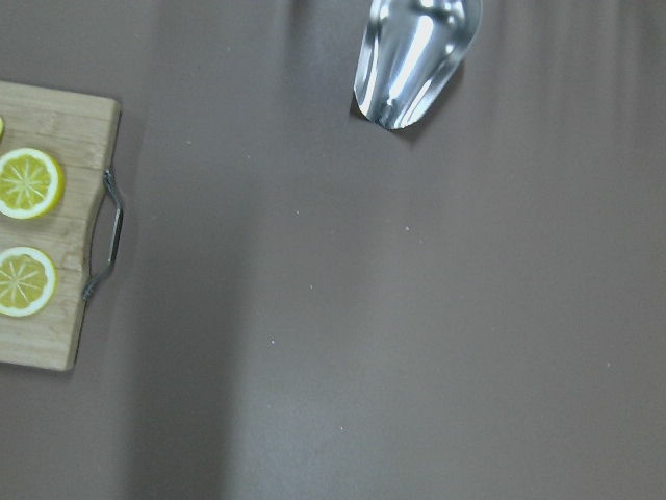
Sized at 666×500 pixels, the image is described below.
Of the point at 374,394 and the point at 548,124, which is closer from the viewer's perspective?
the point at 374,394

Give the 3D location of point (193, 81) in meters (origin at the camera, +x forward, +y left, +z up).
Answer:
(0.448, 0.131, 0.155)

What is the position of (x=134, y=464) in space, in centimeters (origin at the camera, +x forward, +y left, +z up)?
(41.8, 17.4, -18.7)

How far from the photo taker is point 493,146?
458mm

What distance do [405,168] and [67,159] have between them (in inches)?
11.85

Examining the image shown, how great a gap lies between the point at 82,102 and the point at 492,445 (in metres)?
0.48

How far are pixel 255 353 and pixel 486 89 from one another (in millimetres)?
330

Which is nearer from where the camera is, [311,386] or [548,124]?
[311,386]

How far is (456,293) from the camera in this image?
44.5 cm

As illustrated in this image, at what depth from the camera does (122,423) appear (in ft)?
1.38

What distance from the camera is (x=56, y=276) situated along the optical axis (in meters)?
0.41

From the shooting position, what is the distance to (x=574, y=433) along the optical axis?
1.446 ft

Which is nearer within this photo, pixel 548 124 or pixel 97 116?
pixel 97 116

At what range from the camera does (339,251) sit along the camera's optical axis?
0.44 m

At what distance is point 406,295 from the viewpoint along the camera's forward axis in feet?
1.45

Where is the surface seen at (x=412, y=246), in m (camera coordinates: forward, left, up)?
(0.446, -0.073, 0.002)

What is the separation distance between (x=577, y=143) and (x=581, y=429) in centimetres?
26.9

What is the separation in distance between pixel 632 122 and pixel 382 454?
0.40 metres

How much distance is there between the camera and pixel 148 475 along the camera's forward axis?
0.42 meters

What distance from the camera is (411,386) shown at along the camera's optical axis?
43.6 centimetres

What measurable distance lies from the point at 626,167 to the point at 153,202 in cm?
44.9
